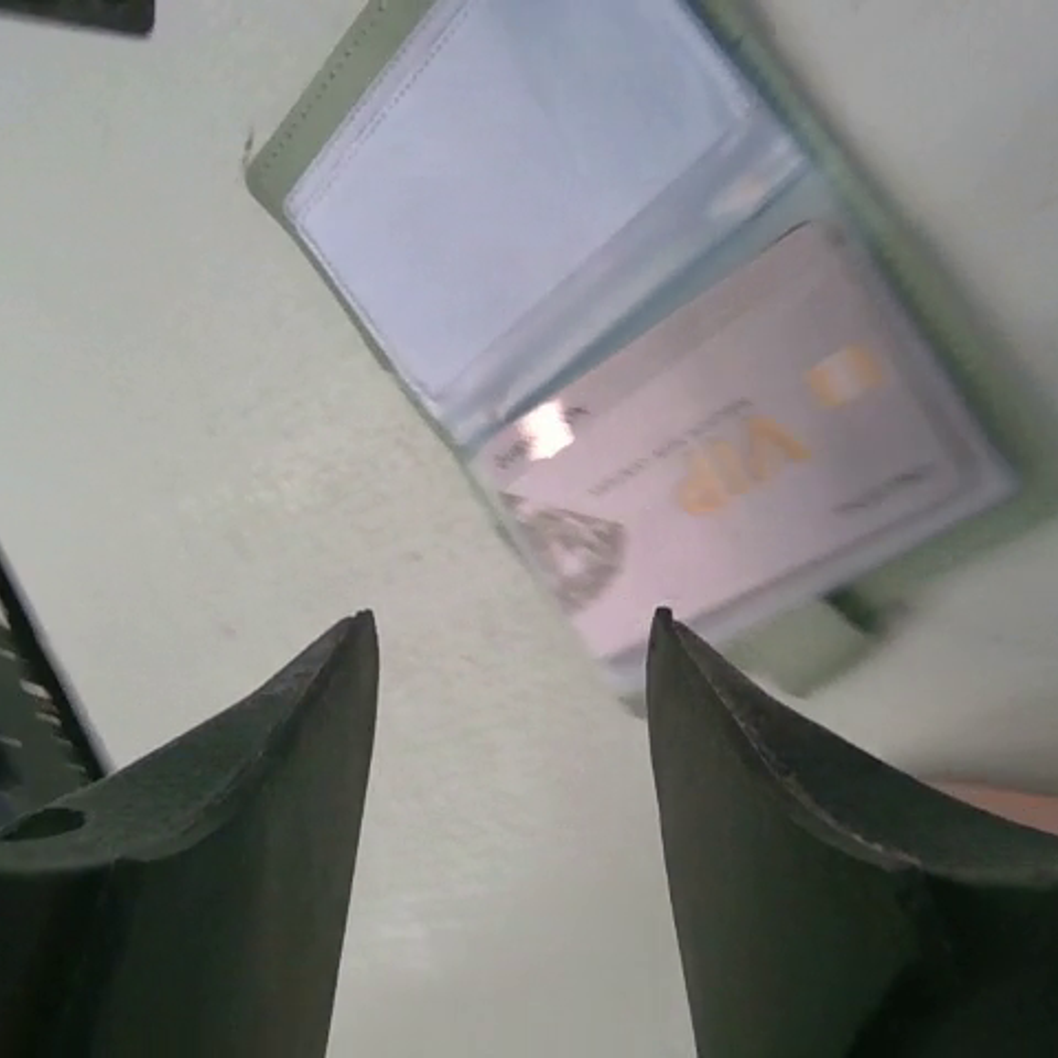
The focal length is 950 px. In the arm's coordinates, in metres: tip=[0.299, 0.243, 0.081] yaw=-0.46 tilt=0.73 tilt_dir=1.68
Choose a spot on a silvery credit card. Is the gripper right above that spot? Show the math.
Silvery credit card: pixel (746, 477)
Spot straight below the gripper: (624, 544)
Gap right in the image ≈ 0.024 m
Gap up in the image ≈ 0.016 m
Image right, in the arm's axes = (cos(yaw), sin(yaw)) = (cos(-0.46), sin(-0.46)) = (0.896, -0.444)
Image up, in the arm's axes = (-sin(yaw), cos(yaw)) = (0.444, 0.896)
Move = gap right · image right + gap up · image up = 0.024 · (0.896, -0.444) + 0.016 · (0.444, 0.896) = (0.029, 0.004) m
New position = tip + move = (0.299, 0.243) + (0.029, 0.004) = (0.328, 0.247) m
Length of the move = √(0.029² + 0.004²) = 0.029 m
Lined up (within 0.02 m)? 0.029 ≥ 0.02, so no
